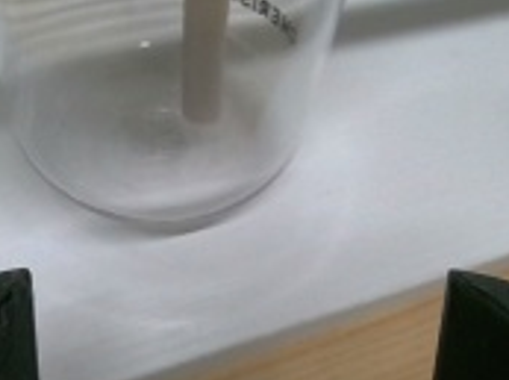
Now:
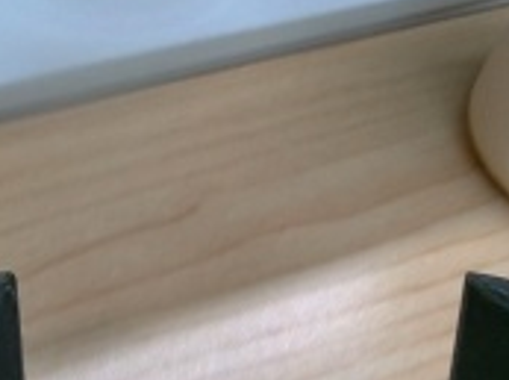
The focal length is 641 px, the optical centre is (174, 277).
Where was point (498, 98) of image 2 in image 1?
out of view
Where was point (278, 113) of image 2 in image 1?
out of view
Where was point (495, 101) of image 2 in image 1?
out of view
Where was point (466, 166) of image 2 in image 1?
out of view
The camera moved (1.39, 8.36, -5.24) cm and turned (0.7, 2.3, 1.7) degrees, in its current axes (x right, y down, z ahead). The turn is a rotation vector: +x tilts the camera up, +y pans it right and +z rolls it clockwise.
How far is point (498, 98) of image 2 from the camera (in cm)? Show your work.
In image 1: out of view, so can't triangulate
Estimated depth ~ 18.6 cm
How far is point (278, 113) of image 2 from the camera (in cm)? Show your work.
In image 1: out of view, so can't triangulate
Estimated depth ~ 20.3 cm
